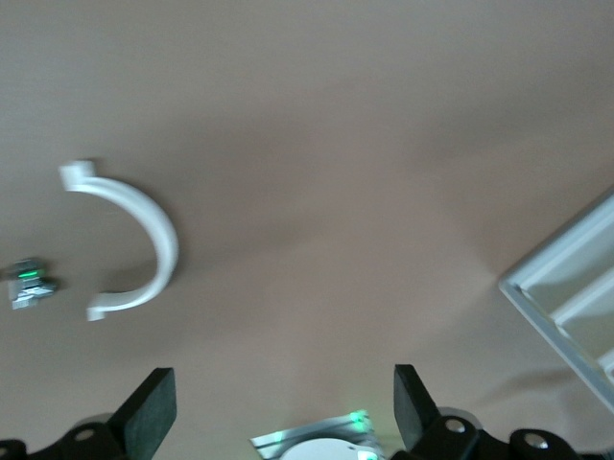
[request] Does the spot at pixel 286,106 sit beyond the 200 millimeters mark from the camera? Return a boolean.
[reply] true
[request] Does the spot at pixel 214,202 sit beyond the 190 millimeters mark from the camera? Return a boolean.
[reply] true
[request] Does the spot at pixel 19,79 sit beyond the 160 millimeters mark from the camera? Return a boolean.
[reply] true
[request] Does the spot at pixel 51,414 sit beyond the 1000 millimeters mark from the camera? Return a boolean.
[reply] false
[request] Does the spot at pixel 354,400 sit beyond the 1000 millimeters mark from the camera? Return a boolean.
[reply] false
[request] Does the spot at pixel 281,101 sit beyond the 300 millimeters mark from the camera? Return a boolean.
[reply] true
